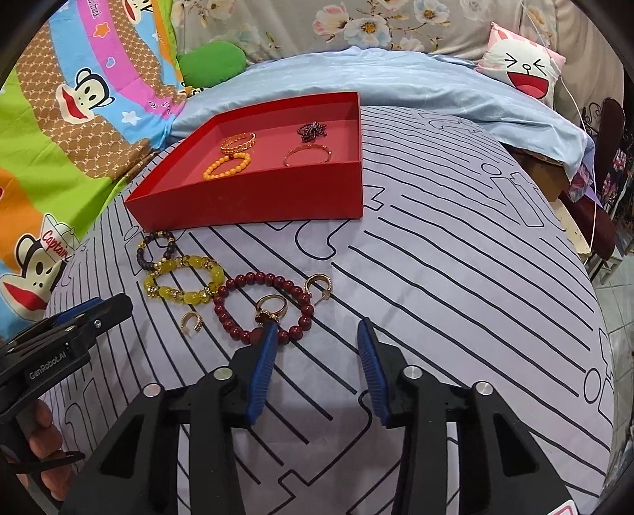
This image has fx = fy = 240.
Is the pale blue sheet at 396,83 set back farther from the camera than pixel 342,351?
Yep.
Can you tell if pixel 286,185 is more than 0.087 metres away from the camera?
Yep.
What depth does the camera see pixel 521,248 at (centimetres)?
The distance from the camera to pixel 521,248 is 14.6 centimetres.
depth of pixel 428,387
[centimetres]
Along the camera's viewing axis, pixel 428,387 is 6.6 centimetres out.
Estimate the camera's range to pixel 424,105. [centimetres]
From the viewpoint of this photo, pixel 424,105 is 39.7 centimetres away.
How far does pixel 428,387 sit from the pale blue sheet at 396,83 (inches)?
A straight line from the pale blue sheet at 396,83 to pixel 428,387 would be 21.9 inches long.
